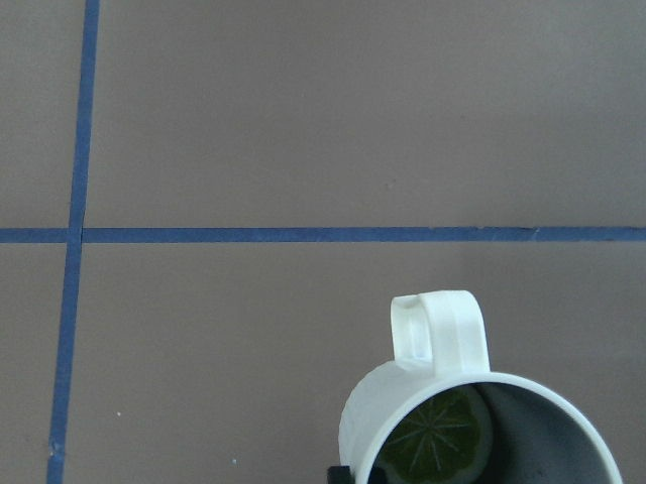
> Between the spot at pixel column 212, row 331 and the spot at pixel column 274, row 239, how far is it? I need it in millimetres.
71 millimetres
> How far off is the spot at pixel column 182, row 448 from whoever took this picture? I need it in millimetres.
290 millimetres
> Does the gap between the lens and the spot at pixel column 255, row 148 exceed 660 millimetres?
nope
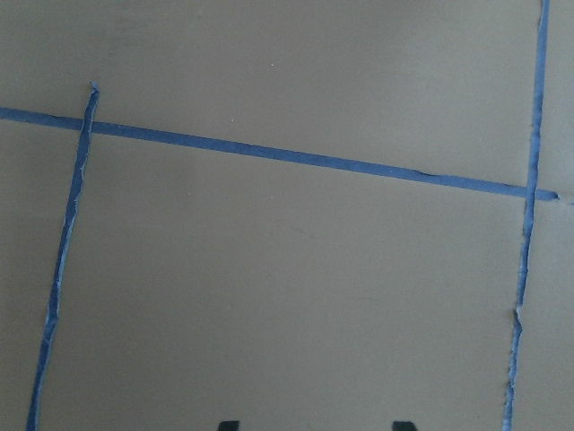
> Between the spot at pixel column 530, row 167 and the spot at pixel column 473, row 74, how far is it? I need it in millimetres.
102 millimetres
> How far off is the spot at pixel column 231, row 333 from whoever took this picture? I need it in millimetres.
353 millimetres
> Does the gap between the lens and the spot at pixel column 359, row 371 exceed 260 millimetres?
yep
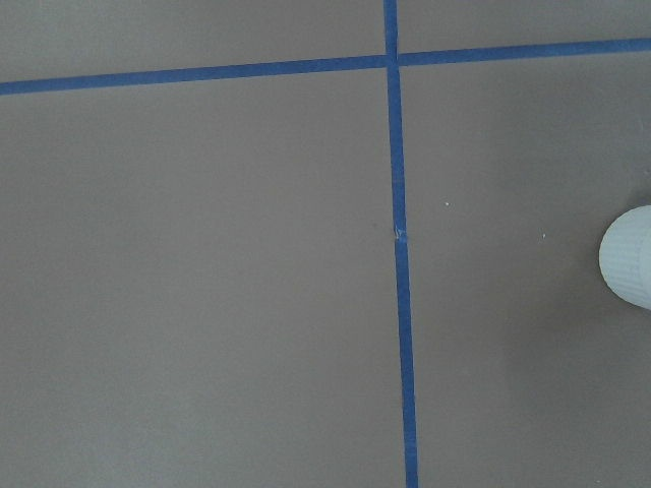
> Between the spot at pixel column 480, row 245 and the spot at pixel column 0, row 250, how far is it? I need it in millimetres.
388 millimetres
> How far off is the spot at pixel column 480, row 245 from whoever took this picture? I need it in millimetres.
369 millimetres
> Does the gap between the lens and the spot at pixel column 324, row 287 exceed 550 millimetres?
nope
